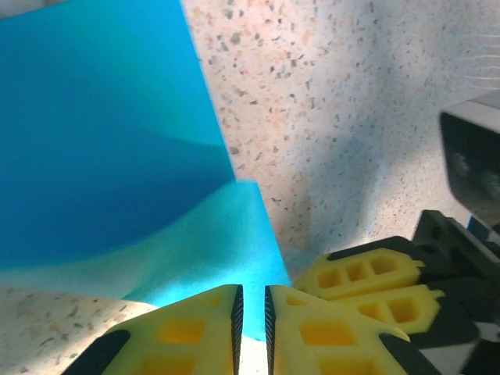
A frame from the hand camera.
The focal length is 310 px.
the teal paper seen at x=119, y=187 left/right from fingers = Left: 3.5 cm
